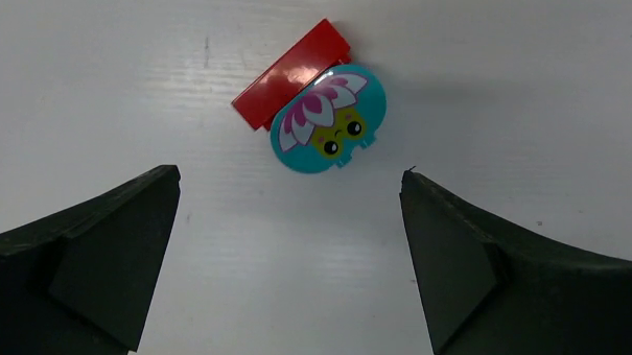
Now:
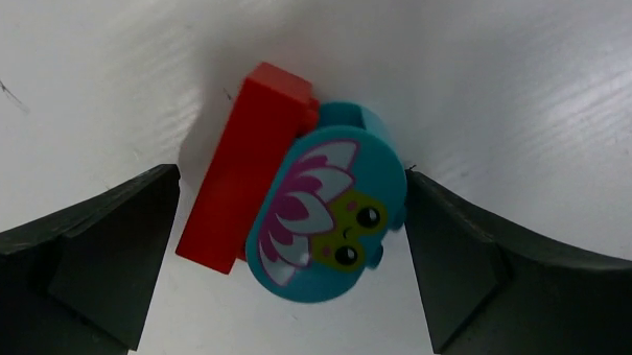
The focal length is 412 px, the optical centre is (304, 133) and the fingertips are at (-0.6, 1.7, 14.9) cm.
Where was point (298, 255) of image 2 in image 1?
[303, 135]
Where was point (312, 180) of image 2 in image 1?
[332, 91]
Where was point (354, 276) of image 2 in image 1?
[328, 163]
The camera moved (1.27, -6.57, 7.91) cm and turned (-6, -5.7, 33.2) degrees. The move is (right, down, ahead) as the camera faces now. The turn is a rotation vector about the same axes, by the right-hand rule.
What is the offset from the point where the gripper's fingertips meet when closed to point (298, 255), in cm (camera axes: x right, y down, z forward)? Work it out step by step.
In image 1: (303, 135)
Lens distortion: small
With the camera's turn undone = (303, 135) rotated by (6, 5.7, -33.2) degrees = (331, 83)
Parallax in y = 83 − 255 = -172 px
Pixels from centre = 83 − 133 = -50 px
Depth = (focal length × move down − pixels from centre × move ahead) / parallax = (412 × (-6.57) − (-50) × 7.91) / (-172) = (-2706.84 − (-395.5)) / (-172) = -2311.34 / (-172) = 13.4 cm
Right of the camera = (x − centre x) × depth / focal length = (298 − 304) × 13.4 / 412 = -0.2 cm
Down from the camera = (y − centre y) × depth / focal length = (255 − 133) × 13.4 / 412 = 4.0 cm
From the fingertips = (right, down, depth) − fingertips = (-0.2, 4.0, 13.4) − (-0.6, 1.7, 14.9) = (0.4, 2.3, -1.5) cm
Between the fingers? maybe
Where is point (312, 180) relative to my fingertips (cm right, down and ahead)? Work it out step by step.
In image 1: (332, 91)
Lens distortion: small
With the camera's turn undone = (332, 91) rotated by (6, 5.7, -33.2) degrees = (331, 28)
Parallax in y = 28 − 180 = -152 px
Pixels from centre = 28 − 133 = -105 px
Depth = (focal length × move down − pixels from centre × move ahead) / parallax = (412 × (-6.57) − (-105) × 7.91) / (-152) = (-2706.84 − (-830.55)) / (-152) = -1876.29 / (-152) = 12.3 cm
Right of the camera = (x − centre x) × depth / focal length = (312 − 304) × 12.3 / 412 = 0.2 cm
Down from the camera = (y − centre y) × depth / focal length = (180 − 133) × 12.3 / 412 = 1.4 cm
From the fingertips = (right, down, depth) − fingertips = (0.2, 1.4, 12.3) − (-0.6, 1.7, 14.9) = (0.8, -0.3, -2.6) cm
Between the fingers? no
